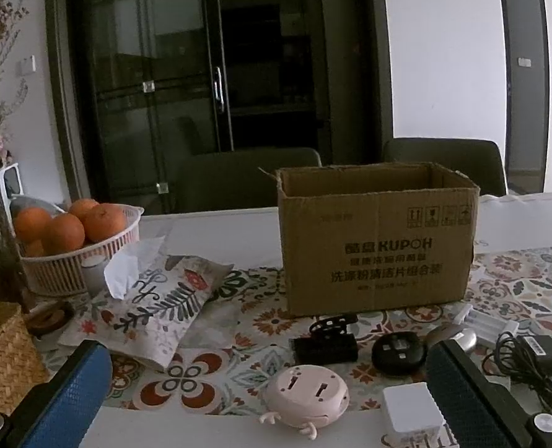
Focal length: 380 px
Operator: The point at (x=65, y=301) or the point at (x=513, y=154), which one's closer?
Robot: The point at (x=65, y=301).
Operator: Is the point at (x=166, y=386) at less than 21 in from the camera?
Robot: Yes.
Operator: For this image, determine the depth of the point at (x=273, y=350).
Robot: 15.6 in.
Operator: I need the actual distance from the point at (x=98, y=54) to the point at (x=273, y=350), not the on-screen one.
Robot: 68.9 in.
Operator: How far does the point at (x=414, y=411) lie from the point of view of this shot?
Robot: 10.6 in.
Operator: Less than 1 in from the camera: is that where the point at (x=69, y=418) is?
Robot: No.
